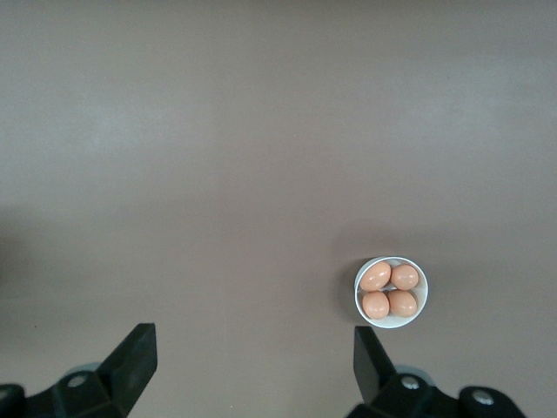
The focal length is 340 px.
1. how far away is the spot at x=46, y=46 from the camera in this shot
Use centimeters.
About 50.6 cm from the camera.
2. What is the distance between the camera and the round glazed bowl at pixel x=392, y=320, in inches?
The camera is 21.4 in from the round glazed bowl at pixel x=392, y=320.
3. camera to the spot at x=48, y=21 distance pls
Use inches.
19.7 in, roughly.
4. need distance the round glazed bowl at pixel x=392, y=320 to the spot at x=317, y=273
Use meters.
Around 0.141 m.
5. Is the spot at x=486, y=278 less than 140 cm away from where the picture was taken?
Yes.
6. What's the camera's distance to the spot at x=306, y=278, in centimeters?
Looks like 57.1 cm.
